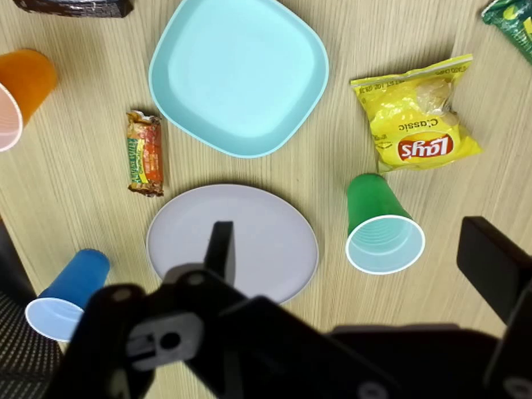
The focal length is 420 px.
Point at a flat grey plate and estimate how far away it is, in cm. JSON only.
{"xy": [265, 233], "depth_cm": 63.5}
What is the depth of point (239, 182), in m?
0.59
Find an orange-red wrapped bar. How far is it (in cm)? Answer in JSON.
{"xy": [146, 154], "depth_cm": 54.0}
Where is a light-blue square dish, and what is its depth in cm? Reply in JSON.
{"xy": [242, 72], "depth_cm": 50.2}
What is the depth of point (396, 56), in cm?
48.4
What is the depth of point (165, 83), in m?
0.51
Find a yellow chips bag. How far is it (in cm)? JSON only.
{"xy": [416, 118], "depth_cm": 47.8}
